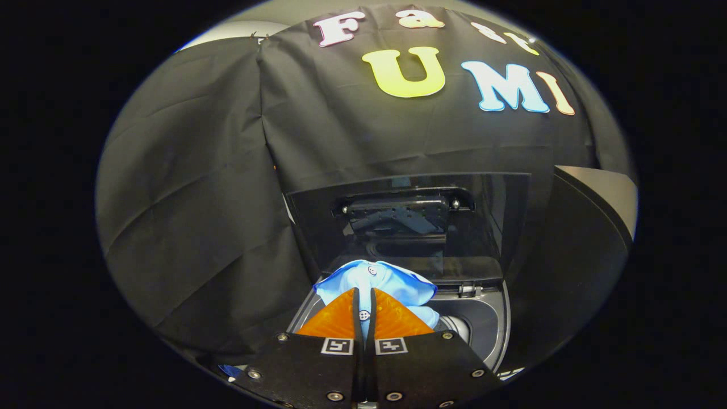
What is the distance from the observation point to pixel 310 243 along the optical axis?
351mm

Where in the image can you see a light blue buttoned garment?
(386, 281)

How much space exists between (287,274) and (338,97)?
2.832 ft

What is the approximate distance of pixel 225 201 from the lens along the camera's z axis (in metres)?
0.51

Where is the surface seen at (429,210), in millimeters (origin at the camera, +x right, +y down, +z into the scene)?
(80, -2, 239)

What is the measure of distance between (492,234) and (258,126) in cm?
83.7

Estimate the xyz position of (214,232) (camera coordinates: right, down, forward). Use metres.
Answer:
(-0.531, 0.081, 0.474)

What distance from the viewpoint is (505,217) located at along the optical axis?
207 millimetres

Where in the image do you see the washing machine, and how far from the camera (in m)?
(483, 318), 0.223 m

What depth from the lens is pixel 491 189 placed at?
0.20 meters

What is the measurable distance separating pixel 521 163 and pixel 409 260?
28.25 inches

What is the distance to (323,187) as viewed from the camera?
11.01 inches

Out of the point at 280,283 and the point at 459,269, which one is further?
the point at 280,283

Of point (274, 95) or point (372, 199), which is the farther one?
point (274, 95)

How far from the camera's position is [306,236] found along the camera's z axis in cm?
34.3

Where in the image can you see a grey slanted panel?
[602,192]

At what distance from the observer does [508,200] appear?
7.71 inches

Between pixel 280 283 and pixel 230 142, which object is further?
pixel 280 283

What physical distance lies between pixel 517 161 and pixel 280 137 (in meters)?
0.98

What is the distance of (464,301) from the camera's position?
25.1 cm
